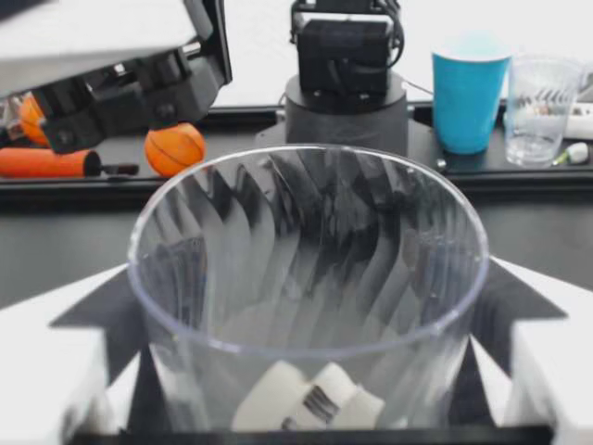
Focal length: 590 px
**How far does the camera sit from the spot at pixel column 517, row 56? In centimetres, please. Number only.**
62.4

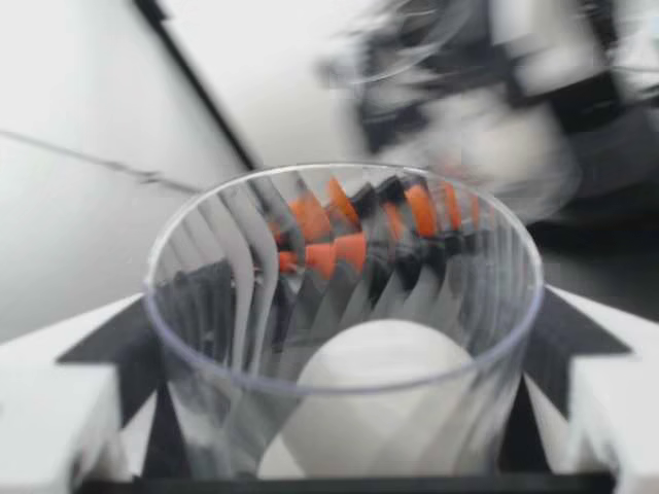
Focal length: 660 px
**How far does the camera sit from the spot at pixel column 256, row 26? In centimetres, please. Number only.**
81.3

